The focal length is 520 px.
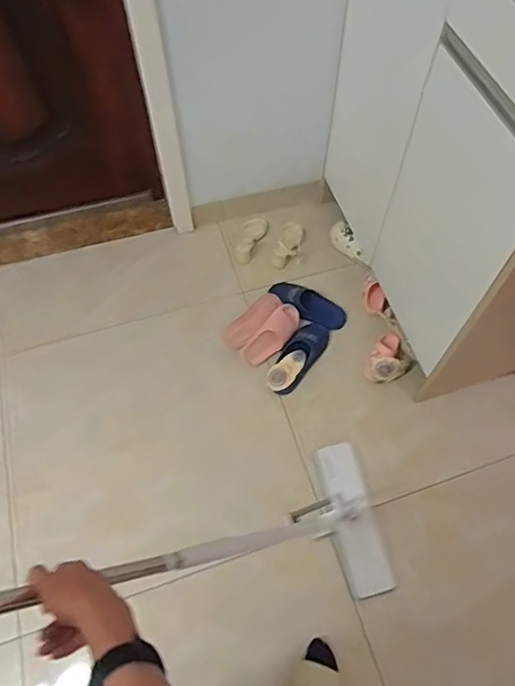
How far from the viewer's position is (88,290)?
1.770 m

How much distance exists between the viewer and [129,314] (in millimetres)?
1739

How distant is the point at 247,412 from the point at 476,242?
0.839 m

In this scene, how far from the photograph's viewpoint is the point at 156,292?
69.78 inches

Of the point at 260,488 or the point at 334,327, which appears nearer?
the point at 260,488

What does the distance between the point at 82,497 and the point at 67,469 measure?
3.70 inches

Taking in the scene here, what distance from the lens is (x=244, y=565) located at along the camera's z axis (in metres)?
1.438

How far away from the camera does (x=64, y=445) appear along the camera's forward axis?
1544 mm

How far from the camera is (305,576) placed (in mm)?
1383

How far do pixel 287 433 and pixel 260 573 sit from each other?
0.378m

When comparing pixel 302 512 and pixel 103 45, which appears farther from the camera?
pixel 103 45

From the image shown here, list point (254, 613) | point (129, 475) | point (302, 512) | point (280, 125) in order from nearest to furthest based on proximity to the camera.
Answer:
1. point (302, 512)
2. point (254, 613)
3. point (129, 475)
4. point (280, 125)

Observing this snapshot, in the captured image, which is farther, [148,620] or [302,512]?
[148,620]

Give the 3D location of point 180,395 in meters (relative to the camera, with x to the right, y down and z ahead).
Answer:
(-0.233, 0.158, 1.606)

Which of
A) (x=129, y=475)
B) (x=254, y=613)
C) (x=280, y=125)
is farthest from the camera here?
(x=280, y=125)

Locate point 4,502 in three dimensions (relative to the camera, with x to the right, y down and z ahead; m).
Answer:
(-0.676, 0.425, 1.461)

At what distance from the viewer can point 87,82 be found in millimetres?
1547

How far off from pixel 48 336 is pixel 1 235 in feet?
1.511

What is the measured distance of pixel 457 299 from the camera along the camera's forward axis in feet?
4.974

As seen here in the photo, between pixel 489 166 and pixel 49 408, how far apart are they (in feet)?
4.633

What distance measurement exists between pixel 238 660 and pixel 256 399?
66.3 centimetres

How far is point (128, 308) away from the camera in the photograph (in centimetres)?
174.9

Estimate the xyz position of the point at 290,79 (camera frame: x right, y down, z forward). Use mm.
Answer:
(104, -834, 1596)
